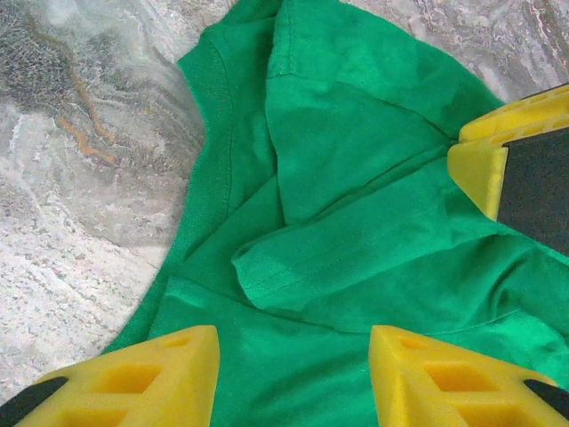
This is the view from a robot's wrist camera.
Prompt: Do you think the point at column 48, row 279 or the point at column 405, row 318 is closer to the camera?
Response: the point at column 48, row 279

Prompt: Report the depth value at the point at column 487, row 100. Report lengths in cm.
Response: approx. 21.5 centimetres

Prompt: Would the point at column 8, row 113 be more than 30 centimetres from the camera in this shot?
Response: no

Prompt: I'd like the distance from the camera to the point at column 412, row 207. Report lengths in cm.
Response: approx. 18.6 centimetres

